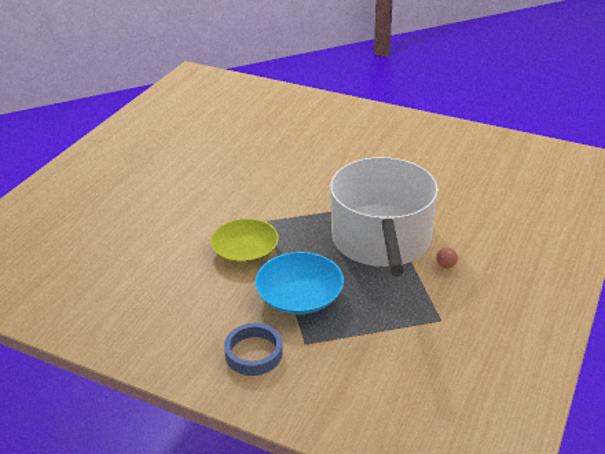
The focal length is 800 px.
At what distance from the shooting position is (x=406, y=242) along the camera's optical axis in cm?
145.7

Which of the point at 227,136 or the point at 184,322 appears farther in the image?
the point at 227,136

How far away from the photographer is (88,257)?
1.52m

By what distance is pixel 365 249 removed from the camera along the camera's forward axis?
1469mm

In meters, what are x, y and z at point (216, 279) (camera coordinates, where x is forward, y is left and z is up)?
(1.465, 0.157, -0.097)

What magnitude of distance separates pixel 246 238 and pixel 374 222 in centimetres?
27.2

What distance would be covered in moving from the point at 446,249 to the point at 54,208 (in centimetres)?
80.4

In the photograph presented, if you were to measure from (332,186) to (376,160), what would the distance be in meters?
0.13

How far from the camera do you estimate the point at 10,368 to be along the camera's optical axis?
2359 millimetres

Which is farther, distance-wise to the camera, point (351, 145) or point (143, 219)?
point (351, 145)

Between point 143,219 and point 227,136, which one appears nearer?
point 143,219

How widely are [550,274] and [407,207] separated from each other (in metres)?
0.31

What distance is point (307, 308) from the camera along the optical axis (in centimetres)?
139.3

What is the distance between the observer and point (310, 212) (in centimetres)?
162.4

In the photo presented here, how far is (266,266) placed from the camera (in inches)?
56.66

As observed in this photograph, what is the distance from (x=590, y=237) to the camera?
1544 mm

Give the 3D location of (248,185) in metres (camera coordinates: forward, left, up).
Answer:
(1.706, 0.116, 0.090)
